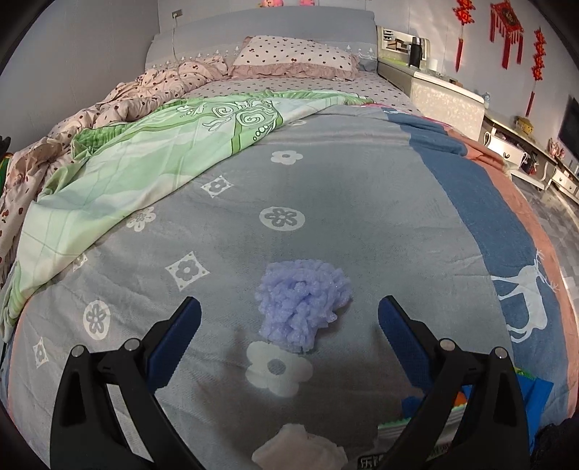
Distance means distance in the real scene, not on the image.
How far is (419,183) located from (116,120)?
3.309ft

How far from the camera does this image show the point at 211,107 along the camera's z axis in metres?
0.445

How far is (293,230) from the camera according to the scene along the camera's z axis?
0.729 ft

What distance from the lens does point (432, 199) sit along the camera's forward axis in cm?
24.2

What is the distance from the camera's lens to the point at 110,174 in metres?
0.308

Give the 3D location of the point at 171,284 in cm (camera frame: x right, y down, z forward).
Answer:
(-11.2, 4.7, 18.4)

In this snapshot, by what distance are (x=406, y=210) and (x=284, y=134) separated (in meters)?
0.250

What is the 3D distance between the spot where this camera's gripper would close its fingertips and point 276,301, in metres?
0.010

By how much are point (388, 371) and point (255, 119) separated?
1.486ft

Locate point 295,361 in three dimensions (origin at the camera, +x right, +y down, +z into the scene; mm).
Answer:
(4, 90, 140)

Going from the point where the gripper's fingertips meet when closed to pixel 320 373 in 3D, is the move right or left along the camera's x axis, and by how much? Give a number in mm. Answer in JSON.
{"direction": "right", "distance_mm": 21}

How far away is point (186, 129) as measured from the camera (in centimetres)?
38.6

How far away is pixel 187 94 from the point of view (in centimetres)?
90.8

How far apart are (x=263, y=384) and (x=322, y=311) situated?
0.070 m

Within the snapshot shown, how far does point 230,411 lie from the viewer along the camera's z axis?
0.114m

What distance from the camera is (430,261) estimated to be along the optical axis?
0.611ft

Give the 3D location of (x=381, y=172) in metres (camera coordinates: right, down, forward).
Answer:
(0.126, -0.087, 0.284)

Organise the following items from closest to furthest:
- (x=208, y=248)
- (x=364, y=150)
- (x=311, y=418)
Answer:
(x=311, y=418), (x=208, y=248), (x=364, y=150)

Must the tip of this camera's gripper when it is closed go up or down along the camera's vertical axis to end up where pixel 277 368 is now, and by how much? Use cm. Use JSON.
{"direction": "down", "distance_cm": 6.0}

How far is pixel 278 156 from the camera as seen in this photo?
1.055ft

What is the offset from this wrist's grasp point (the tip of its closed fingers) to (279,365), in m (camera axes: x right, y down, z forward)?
(-0.008, 0.058, 0.008)

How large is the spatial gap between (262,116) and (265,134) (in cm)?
7.9

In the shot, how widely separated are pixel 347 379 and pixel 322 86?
3.698 feet

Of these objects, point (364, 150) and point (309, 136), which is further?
point (309, 136)

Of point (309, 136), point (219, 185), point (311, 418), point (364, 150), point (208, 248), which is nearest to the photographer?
point (311, 418)

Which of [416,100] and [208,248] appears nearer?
[208,248]
